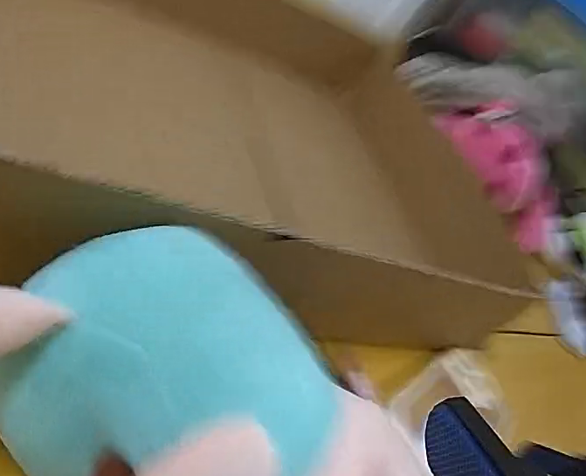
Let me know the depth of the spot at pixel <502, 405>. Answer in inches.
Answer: 15.4 in.
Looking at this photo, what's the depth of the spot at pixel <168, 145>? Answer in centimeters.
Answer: 34.9 cm.
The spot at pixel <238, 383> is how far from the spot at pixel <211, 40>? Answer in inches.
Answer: 17.4 in.
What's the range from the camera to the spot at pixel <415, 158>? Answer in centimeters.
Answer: 52.0 cm.
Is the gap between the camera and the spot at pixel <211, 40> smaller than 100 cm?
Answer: Yes.
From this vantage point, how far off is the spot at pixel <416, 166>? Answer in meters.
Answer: 0.518 m.
